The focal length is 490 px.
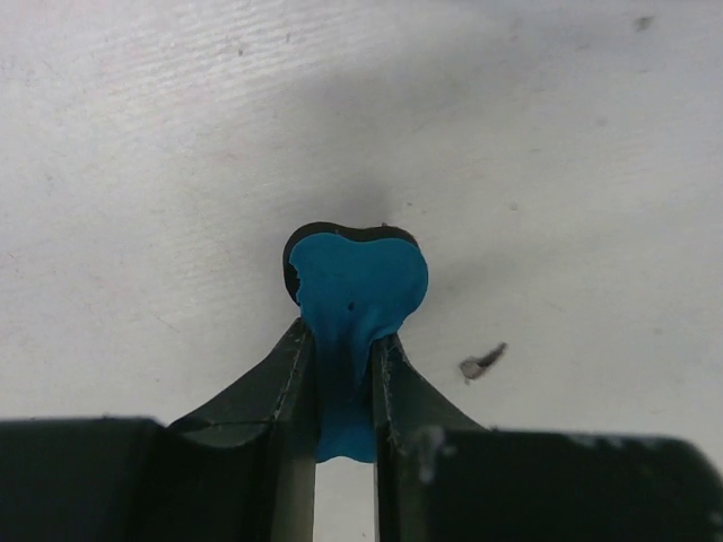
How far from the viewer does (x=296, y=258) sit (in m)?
0.127

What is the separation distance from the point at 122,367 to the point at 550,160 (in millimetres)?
171

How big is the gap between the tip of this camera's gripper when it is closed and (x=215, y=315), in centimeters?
5.6

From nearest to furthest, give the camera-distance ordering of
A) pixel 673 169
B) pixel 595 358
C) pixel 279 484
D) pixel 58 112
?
pixel 279 484 < pixel 58 112 < pixel 673 169 < pixel 595 358

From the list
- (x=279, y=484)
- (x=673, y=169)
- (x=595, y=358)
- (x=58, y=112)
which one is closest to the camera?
(x=279, y=484)

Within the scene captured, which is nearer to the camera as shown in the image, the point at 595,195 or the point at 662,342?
the point at 595,195

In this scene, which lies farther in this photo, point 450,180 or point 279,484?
point 450,180

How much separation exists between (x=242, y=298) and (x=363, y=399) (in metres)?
0.064

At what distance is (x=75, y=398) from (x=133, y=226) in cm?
7.3

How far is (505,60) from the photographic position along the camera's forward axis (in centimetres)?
15.5

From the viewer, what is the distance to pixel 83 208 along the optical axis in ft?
0.522

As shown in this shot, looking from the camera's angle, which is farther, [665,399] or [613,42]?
[665,399]

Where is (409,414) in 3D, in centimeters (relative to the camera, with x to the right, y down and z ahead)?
(0.8, 2.3, 7.9)

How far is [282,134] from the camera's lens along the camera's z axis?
0.157 metres

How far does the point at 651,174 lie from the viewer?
17.2 centimetres

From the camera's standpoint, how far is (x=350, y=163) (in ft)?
0.532

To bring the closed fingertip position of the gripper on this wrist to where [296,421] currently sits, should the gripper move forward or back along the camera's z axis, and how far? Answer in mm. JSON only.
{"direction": "back", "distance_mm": 67}

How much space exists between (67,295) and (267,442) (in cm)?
13.9

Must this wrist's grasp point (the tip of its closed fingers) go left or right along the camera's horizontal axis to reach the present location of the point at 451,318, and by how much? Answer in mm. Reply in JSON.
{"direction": "right", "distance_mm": 38}

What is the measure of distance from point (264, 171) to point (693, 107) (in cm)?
14.7

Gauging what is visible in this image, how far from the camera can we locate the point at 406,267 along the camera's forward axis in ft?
0.428

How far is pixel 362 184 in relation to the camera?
0.165m

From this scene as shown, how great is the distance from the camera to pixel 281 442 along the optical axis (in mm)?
68

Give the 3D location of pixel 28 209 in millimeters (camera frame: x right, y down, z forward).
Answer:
(-108, -20, 158)

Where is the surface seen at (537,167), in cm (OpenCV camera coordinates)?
(6.0, -3.6, 16.8)

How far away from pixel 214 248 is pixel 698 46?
174mm

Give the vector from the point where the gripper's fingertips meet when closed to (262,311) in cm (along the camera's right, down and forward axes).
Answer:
(-3.2, -0.4, 2.8)
